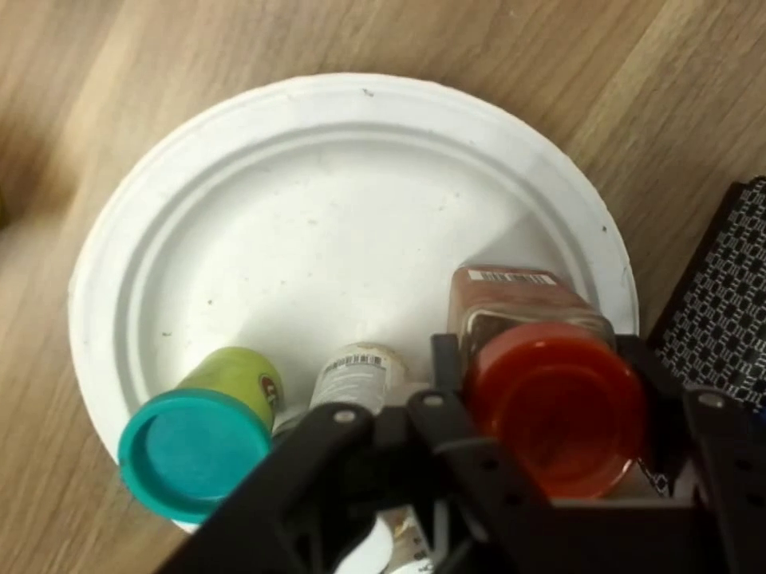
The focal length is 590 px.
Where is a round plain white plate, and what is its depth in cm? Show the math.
Pixel: (290, 226)
Endpoints: (69, 303), (583, 175)
Apparent size = sqrt((583 - 69)^2 + (303 - 175)^2) = 530 px
True size ≈ 19.1 cm
Distance from the camera = focal length * true size / apparent size = 590 * 19.1 / 530 = 21.3 cm
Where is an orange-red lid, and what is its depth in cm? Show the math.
Pixel: (553, 387)
Endpoints: (493, 339), (628, 468)
Apparent size = sqrt((628 - 493)^2 + (468 - 339)^2) = 187 px
True size ≈ 4.4 cm
Distance from the camera = focal length * true size / apparent size = 590 * 4.4 / 187 = 13.9 cm
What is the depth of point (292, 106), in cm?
19.3
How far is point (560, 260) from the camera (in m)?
0.225
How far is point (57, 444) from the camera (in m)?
0.256
